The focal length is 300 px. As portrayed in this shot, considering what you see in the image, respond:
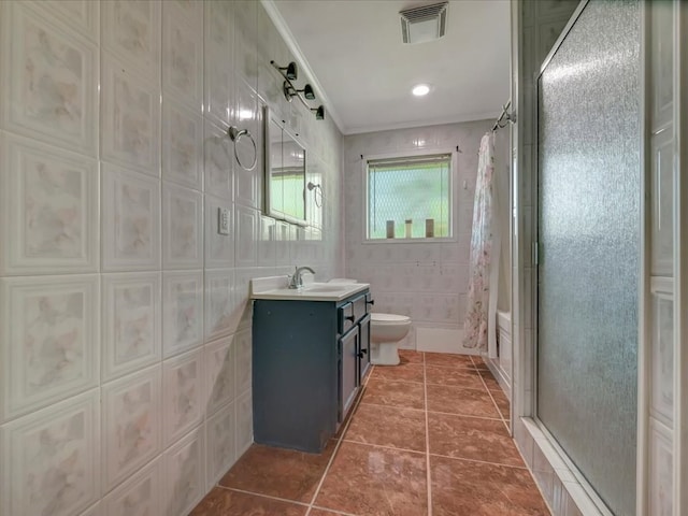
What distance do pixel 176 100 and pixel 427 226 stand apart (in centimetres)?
266

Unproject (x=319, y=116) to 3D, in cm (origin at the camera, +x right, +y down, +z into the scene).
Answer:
(-18, -106, 224)

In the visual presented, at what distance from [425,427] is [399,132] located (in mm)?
2828

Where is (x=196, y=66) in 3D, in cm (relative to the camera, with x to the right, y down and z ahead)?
(-58, -75, 116)

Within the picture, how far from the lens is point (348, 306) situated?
1.60m

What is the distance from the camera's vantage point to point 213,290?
125 centimetres

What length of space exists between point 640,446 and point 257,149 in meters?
1.79

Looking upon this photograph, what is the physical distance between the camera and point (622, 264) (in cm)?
86

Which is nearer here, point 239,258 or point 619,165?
point 619,165

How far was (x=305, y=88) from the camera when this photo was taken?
6.63 feet

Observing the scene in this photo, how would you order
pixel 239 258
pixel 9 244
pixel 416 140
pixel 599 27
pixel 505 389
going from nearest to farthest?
pixel 9 244 → pixel 599 27 → pixel 239 258 → pixel 505 389 → pixel 416 140

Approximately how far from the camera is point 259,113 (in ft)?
5.34

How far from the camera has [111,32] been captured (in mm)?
831

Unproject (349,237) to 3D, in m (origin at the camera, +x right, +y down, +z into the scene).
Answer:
(0.07, -0.24, 3.44)

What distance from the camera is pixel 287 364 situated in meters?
1.48

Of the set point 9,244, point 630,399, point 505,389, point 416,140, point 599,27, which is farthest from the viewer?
point 416,140

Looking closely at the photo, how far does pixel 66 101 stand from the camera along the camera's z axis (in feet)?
2.38

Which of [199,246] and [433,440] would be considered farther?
[433,440]

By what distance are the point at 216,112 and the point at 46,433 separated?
1.20 metres

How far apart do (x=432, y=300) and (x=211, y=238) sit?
2.50 m

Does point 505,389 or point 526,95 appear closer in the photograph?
point 526,95

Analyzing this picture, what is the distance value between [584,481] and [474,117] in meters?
3.02

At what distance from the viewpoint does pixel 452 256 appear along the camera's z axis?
10.3 feet
